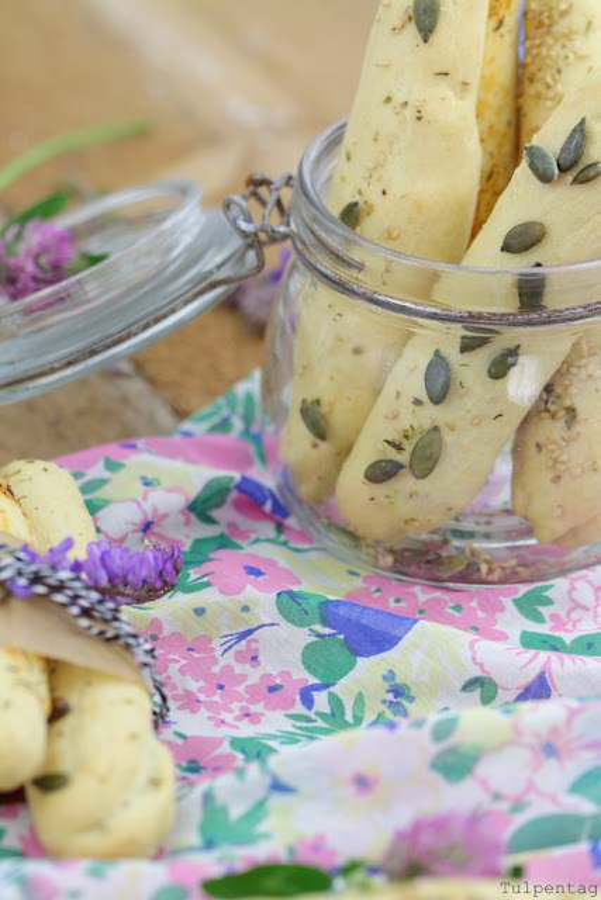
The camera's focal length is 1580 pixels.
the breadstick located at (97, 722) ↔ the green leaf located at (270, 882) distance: 2.0 inches
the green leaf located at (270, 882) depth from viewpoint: 12.9 inches
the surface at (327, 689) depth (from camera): 15.7 inches
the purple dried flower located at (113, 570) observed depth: 14.3 inches
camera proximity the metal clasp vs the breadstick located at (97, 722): the breadstick
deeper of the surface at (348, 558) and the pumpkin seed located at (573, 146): the surface at (348, 558)
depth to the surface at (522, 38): 17.0 inches
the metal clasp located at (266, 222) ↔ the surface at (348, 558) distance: 4.0 inches
